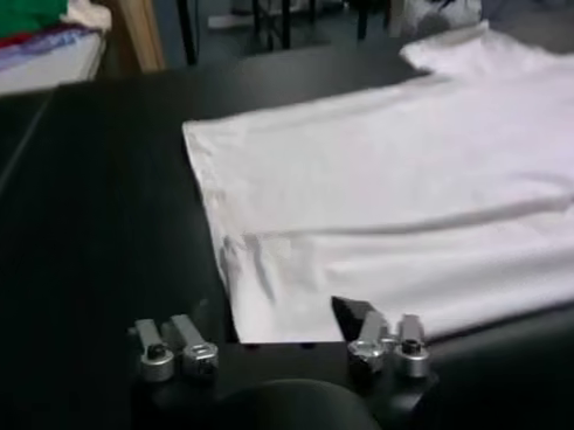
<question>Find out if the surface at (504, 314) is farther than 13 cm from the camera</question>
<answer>Yes.</answer>
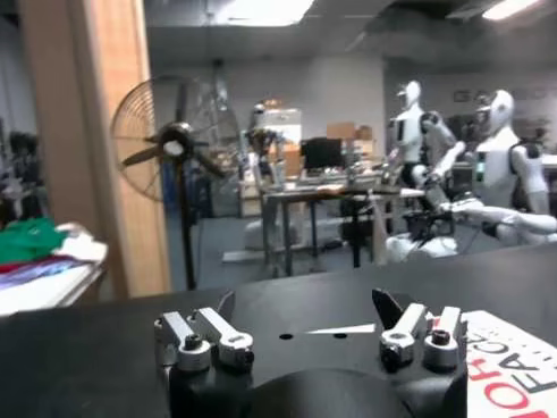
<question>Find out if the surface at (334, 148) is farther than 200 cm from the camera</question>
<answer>Yes.</answer>
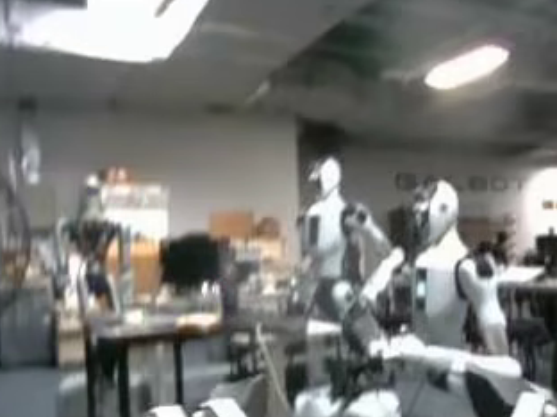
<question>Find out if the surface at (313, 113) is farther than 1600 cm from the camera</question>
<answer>No.</answer>
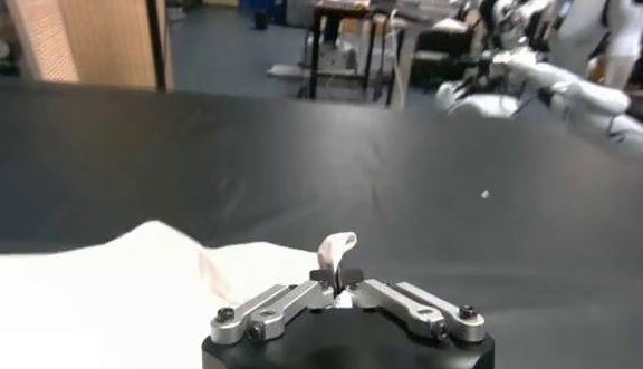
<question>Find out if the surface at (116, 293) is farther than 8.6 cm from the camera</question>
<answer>Yes.</answer>
